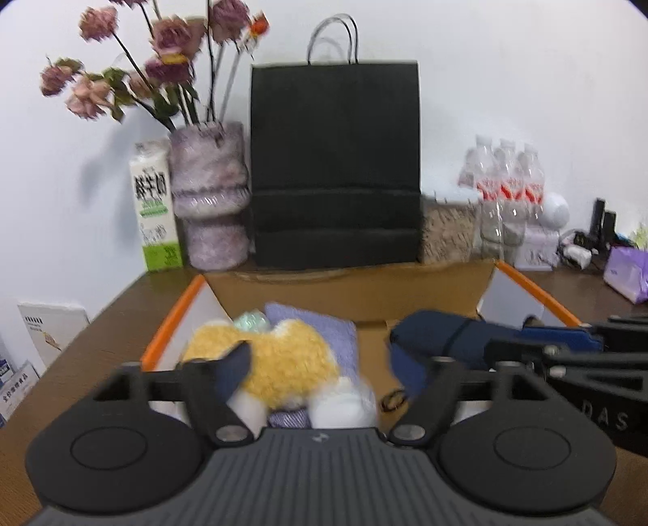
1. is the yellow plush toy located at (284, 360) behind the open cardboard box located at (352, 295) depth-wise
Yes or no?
No
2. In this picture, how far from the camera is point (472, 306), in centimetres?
33 cm
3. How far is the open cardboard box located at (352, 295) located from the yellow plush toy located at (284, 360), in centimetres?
15 cm
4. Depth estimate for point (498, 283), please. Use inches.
12 in
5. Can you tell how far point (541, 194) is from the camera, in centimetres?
49 cm
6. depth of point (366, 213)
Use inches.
18 in
